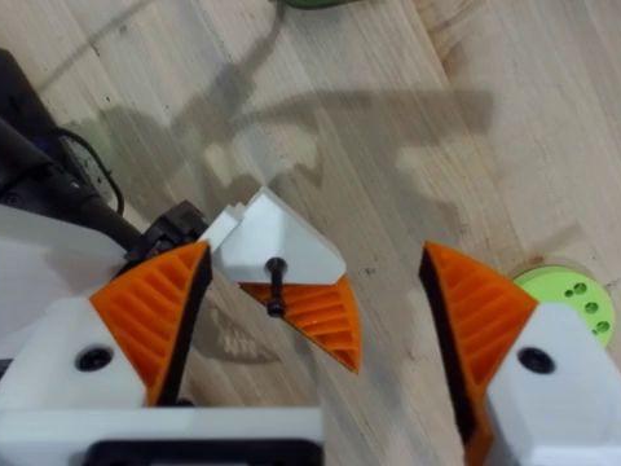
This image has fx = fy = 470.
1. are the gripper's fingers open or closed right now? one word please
open
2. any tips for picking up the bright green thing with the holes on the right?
line the fingers up on either side of its outer edge and close them gently.
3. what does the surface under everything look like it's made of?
light-coloured wood
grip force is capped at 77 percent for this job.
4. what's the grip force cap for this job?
77 percent
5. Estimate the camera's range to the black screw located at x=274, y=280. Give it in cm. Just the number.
20.4
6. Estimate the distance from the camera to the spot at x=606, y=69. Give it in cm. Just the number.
34.4
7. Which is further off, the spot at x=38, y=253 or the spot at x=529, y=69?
spot at x=529, y=69
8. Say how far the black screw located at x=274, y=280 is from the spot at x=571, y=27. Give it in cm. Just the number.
29.4
